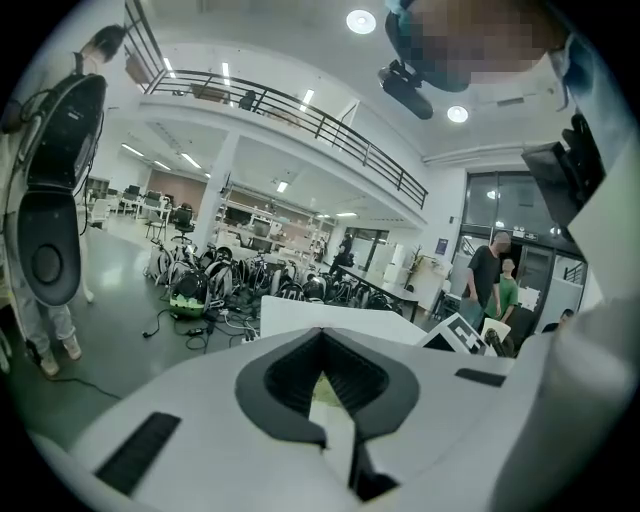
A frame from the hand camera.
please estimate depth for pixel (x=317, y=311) 0.53 m
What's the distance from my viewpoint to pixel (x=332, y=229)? 6.37 m
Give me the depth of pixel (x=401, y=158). 3.50 m
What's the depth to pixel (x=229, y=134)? 1.86 m
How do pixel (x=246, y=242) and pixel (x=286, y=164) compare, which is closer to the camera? pixel (x=286, y=164)
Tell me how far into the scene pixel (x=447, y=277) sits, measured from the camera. 3.07 m
